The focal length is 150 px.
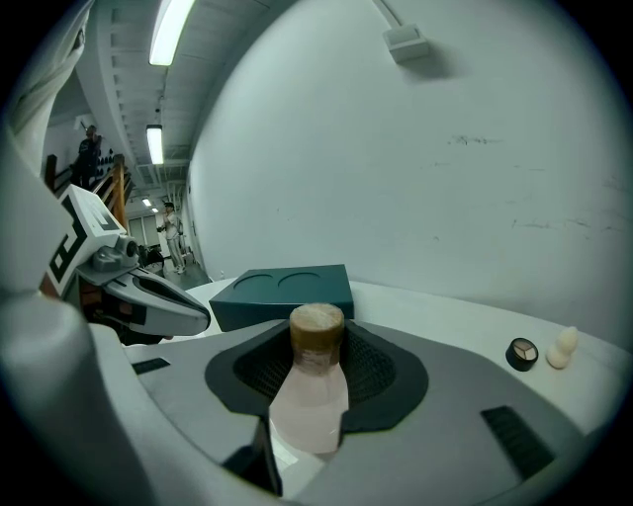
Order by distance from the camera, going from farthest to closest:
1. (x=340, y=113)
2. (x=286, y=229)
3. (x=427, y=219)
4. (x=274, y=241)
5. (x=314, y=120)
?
(x=274, y=241) > (x=286, y=229) > (x=314, y=120) > (x=340, y=113) > (x=427, y=219)

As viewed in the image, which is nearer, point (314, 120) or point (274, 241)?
point (314, 120)

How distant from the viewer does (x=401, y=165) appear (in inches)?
10.26

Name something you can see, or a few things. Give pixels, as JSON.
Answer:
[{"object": "small bottle", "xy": [309, 396]}]

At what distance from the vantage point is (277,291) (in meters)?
0.247

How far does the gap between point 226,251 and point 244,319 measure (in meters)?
1.151

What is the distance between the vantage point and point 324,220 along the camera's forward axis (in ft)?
1.378

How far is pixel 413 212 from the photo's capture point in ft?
0.883

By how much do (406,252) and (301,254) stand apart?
33.3 cm

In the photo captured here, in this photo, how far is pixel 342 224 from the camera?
386 mm

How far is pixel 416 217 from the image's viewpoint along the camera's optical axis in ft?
0.877

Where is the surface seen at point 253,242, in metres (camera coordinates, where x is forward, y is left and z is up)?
(0.753, 0.331, 0.039)

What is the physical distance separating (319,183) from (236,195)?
634mm

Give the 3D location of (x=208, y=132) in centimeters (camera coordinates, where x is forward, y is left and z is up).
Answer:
(109.6, 111.3, 120.3)

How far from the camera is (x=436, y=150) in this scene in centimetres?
20.8

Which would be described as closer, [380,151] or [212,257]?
[380,151]

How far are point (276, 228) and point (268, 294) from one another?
15.29 inches

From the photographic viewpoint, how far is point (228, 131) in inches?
29.68
